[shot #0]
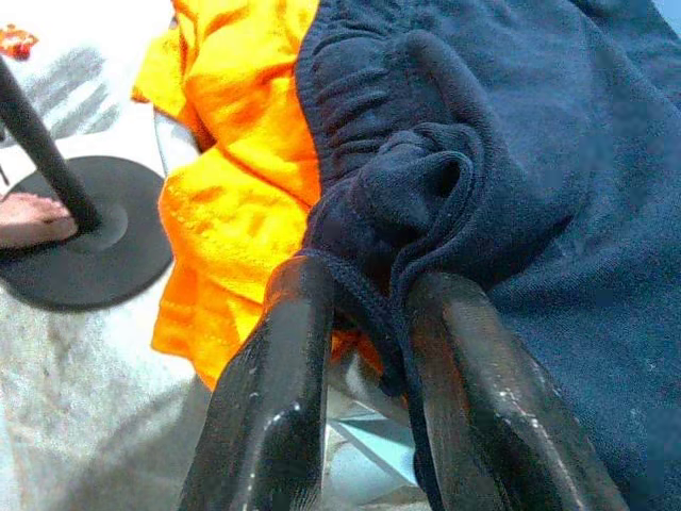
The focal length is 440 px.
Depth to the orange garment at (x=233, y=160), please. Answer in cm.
15.2

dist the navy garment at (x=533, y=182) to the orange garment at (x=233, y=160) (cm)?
10.0

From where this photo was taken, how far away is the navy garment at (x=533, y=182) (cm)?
9.7

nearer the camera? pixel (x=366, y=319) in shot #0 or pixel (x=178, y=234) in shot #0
pixel (x=366, y=319) in shot #0

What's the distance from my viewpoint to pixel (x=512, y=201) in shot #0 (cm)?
9.2

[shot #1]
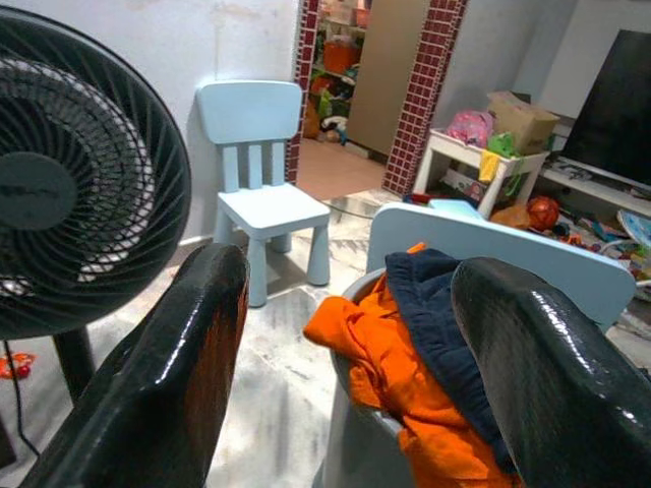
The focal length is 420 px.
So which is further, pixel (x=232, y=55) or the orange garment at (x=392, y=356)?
pixel (x=232, y=55)

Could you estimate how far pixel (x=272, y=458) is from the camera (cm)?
91.9

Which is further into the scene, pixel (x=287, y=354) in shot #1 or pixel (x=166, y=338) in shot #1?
pixel (x=287, y=354) in shot #1

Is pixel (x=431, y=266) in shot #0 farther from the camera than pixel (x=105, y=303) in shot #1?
No

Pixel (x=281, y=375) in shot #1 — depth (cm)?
112.4

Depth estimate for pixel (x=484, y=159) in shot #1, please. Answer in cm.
198.4

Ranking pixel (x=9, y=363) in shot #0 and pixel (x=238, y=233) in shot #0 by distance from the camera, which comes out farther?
pixel (x=9, y=363) in shot #0

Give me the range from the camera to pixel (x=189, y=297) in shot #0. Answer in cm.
15.0

